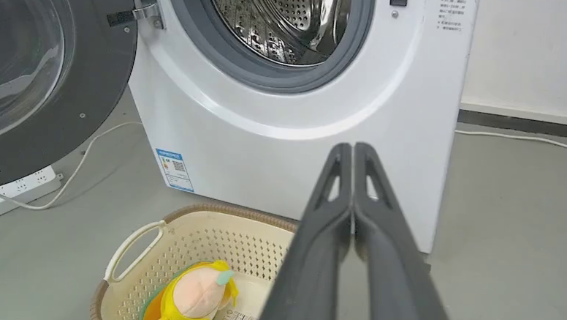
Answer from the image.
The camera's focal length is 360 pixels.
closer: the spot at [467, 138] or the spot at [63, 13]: The spot at [63, 13].
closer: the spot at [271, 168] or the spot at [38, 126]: The spot at [38, 126].
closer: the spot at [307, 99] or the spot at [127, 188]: The spot at [307, 99].
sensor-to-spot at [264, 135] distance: 66 cm.
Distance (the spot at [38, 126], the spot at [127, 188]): 40 cm.
